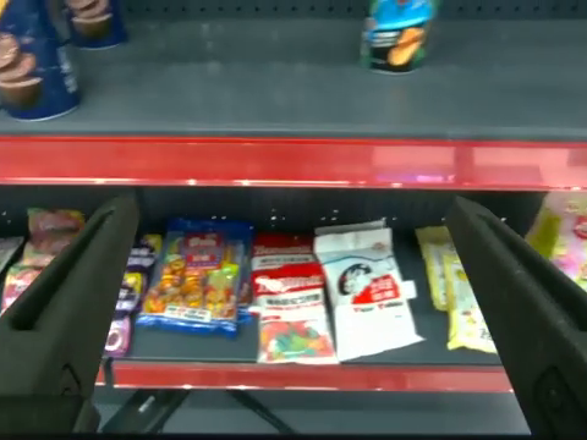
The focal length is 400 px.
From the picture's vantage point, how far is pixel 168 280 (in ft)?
2.204

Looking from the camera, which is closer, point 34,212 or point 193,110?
point 193,110

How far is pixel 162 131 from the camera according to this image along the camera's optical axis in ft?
1.063

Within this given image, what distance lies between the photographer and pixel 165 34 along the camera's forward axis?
0.496m

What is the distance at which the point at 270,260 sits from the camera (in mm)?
740

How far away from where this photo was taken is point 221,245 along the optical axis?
733mm

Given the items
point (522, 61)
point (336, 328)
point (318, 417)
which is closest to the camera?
point (522, 61)

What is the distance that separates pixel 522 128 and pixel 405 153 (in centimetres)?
9.8

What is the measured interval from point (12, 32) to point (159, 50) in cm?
18.2

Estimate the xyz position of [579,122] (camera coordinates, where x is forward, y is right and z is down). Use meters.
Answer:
(0.349, 0.234, -0.080)

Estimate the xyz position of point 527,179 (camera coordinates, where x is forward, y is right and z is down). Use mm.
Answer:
(344, 191, -33)

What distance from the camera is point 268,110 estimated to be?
13.91 inches

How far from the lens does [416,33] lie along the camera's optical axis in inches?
15.63

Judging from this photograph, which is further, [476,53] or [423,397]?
[423,397]

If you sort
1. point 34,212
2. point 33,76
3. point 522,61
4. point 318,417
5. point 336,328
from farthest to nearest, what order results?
point 318,417
point 34,212
point 336,328
point 522,61
point 33,76

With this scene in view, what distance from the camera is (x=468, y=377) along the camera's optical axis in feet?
2.090

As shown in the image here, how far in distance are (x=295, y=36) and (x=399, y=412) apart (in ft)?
2.823

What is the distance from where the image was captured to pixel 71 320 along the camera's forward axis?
3.07 inches

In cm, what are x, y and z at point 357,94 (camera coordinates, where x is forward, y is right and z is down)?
(38.0, 5.9, -11.6)

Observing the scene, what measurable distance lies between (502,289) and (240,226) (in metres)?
0.685

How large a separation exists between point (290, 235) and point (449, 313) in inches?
12.49

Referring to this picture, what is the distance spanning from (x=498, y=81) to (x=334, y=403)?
2.637ft

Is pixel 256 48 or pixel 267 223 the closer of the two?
pixel 256 48
